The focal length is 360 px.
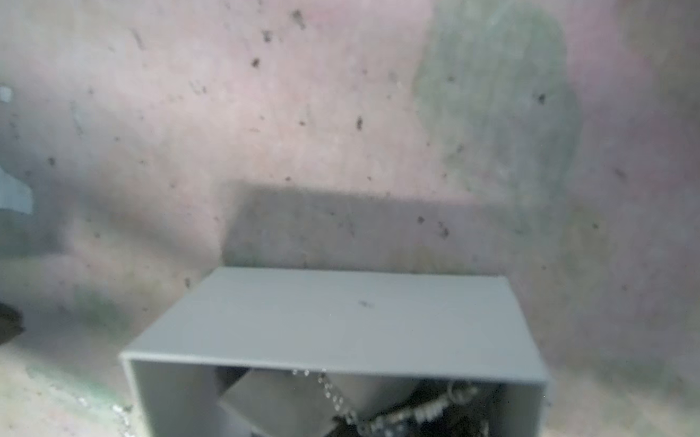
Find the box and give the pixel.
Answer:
(338,318)

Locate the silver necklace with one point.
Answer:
(388, 420)

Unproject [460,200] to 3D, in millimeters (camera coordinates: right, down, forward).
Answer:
(25, -4, 78)

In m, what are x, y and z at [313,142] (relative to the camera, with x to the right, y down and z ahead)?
(-0.008, -0.016, 0.081)

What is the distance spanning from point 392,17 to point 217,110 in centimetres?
4.4

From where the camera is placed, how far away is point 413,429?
0.081m

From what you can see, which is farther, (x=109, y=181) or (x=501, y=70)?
(x=109, y=181)

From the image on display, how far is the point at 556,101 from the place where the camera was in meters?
0.067

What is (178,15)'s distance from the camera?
0.079 metres

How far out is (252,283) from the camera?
88 mm

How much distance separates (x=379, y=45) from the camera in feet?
0.235

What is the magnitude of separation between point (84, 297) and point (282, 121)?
0.080 metres

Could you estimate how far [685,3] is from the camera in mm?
58

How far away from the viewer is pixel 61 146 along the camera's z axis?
0.096m

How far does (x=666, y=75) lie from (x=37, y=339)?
0.177 m

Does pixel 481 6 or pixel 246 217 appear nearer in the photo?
pixel 481 6

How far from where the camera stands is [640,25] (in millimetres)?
60

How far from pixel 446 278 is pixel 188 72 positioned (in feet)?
0.240

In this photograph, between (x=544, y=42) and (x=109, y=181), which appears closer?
(x=544, y=42)
